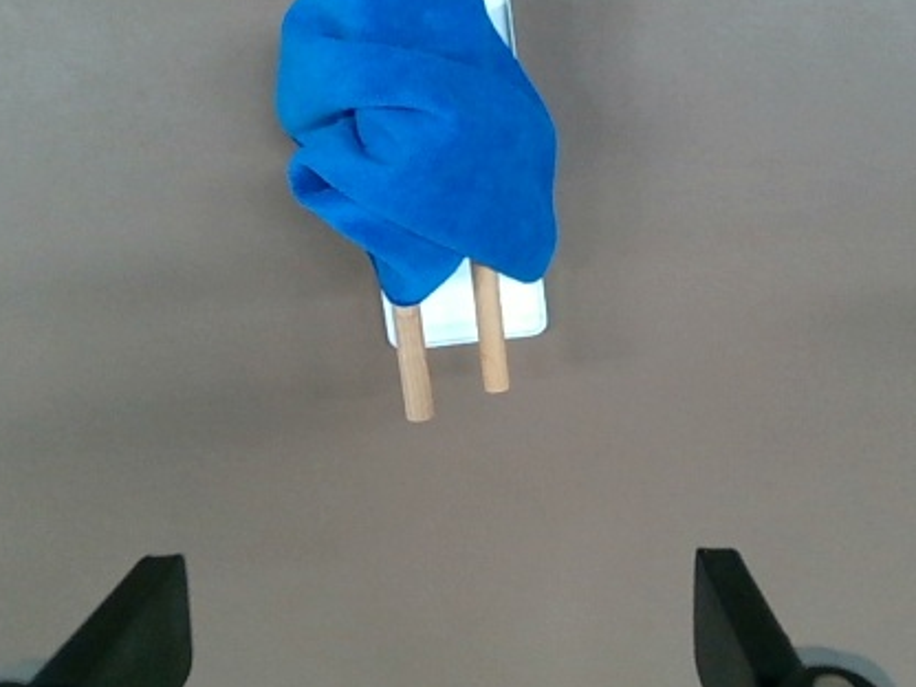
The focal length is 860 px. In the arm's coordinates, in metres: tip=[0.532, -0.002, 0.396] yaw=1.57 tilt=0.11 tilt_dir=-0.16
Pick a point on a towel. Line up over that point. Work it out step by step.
Towel: at (417, 120)
Spot straight below the gripper: (489, 259)
Error right in the picture ~ -0.031 m
Error up in the picture ~ 0.073 m
Picture right, in the arm's axes = (cos(yaw), sin(yaw)) = (cos(1.57), sin(1.57)) = (0.001, 1.000)
Picture up, in the arm's axes = (-sin(yaw), cos(yaw)) = (-1.000, 0.001)
Move = error right * picture right + error up * picture up = -0.031 * (0.001, 1.000) + 0.073 * (-1.000, 0.001) = (-0.073, -0.031) m
Target = tip + move = (0.532, -0.002) + (-0.073, -0.031) = (0.459, -0.033) m
Distance to move = sqrt((-0.073)**2 + (-0.031)**2) = 0.079 m
Lined up already (within 0.02 m)? 0.079 >= 0.02, so no
